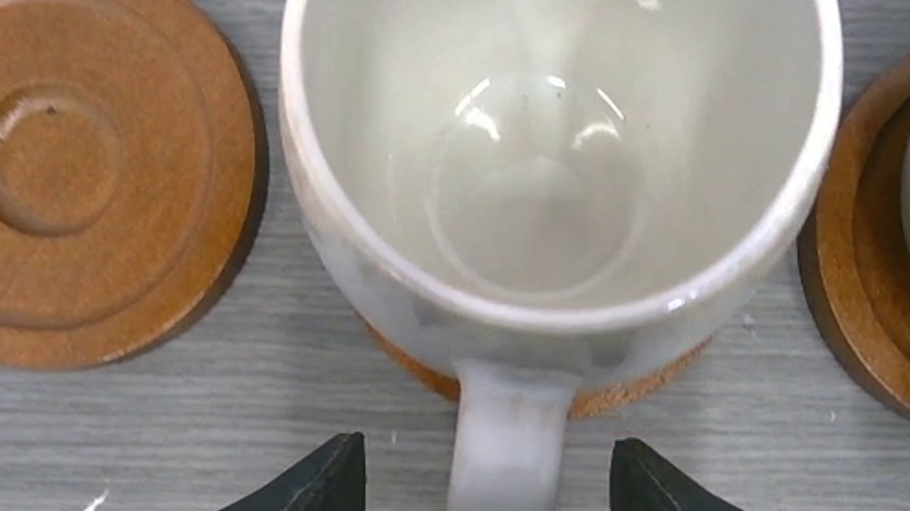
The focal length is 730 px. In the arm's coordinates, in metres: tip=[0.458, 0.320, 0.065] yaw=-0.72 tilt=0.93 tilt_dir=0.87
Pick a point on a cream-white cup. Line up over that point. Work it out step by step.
Cream-white cup: pixel (462, 58)
Going straight down, the gripper lands at: (485, 453)
Gap right in the image: about -0.004 m
Gap up in the image: about 0.078 m
Image right, in the arm's axes = (cos(yaw), sin(yaw)) = (cos(-0.72), sin(-0.72)) = (0.752, -0.659)
Image up, in the arm's axes = (-sin(yaw), cos(yaw)) = (0.659, 0.752)
Move = gap right * image right + gap up * image up = -0.004 * (0.752, -0.659) + 0.078 * (0.659, 0.752) = (0.048, 0.061) m
Target = tip + move = (0.458, 0.320) + (0.048, 0.061) = (0.506, 0.381) m
Distance to move = sqrt(0.048^2 + 0.061^2) = 0.078 m
Lined up to begin with (within 0.02 m)? 0.078 >= 0.02, so no
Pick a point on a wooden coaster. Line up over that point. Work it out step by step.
Wooden coaster: pixel (881, 325)
Going straight down, the gripper lands at: (485, 453)
Gap right in the image: about 0.098 m
Gap up in the image: about 0.030 m
Image right, in the arm's axes = (cos(yaw), sin(yaw)) = (cos(-0.72), sin(-0.72)) = (0.752, -0.659)
Image up, in the arm's axes = (-sin(yaw), cos(yaw)) = (0.659, 0.752)
Move = gap right * image right + gap up * image up = 0.098 * (0.752, -0.659) + 0.030 * (0.659, 0.752) = (0.093, -0.042) m
Target = tip + move = (0.458, 0.320) + (0.093, -0.042) = (0.551, 0.278) m
Distance to move = sqrt(0.093^2 + (-0.042)^2) = 0.102 m
Lined up to begin with (within 0.02 m)? 0.102 >= 0.02, so no
